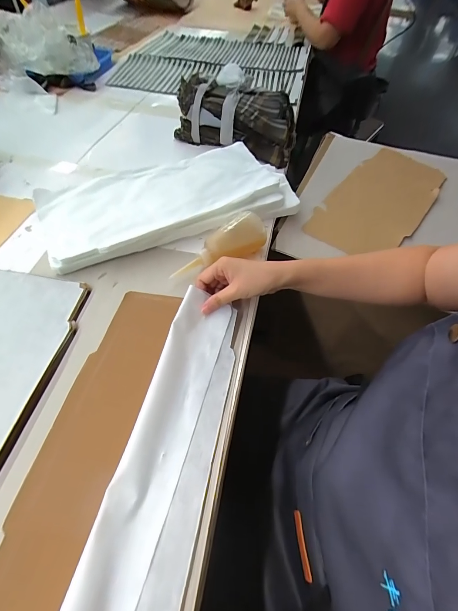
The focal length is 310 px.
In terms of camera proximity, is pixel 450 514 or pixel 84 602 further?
pixel 84 602

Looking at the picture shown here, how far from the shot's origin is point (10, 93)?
33.56 inches

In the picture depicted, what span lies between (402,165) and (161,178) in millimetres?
595

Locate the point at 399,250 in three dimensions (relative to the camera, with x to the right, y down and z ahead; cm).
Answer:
(23.5, -7.6, 43.0)

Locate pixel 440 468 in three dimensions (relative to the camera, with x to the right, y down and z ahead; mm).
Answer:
(138, 106, 204)

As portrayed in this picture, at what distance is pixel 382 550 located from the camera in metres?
0.22

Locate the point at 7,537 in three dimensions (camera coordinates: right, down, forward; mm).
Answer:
(-220, 230, 310)

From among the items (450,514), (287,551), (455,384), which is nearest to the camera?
(450,514)

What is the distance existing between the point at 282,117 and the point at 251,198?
0.26m

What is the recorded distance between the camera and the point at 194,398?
0.39m

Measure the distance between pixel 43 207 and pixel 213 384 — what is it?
421 mm

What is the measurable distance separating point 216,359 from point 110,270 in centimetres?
23.6

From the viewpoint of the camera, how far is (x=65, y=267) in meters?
0.49

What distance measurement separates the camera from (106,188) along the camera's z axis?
0.55 meters

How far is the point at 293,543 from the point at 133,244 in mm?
476

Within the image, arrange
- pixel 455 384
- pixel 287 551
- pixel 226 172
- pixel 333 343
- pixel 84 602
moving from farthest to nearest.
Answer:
pixel 333 343 > pixel 226 172 > pixel 287 551 > pixel 84 602 > pixel 455 384

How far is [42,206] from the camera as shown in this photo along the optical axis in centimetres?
53.4

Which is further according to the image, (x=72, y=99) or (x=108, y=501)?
(x=72, y=99)

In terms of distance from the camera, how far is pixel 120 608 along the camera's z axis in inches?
10.84

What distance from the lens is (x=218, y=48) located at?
116.7 centimetres

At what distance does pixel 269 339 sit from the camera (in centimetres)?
84.7

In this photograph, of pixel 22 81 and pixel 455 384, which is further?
pixel 22 81

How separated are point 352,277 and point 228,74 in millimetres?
596
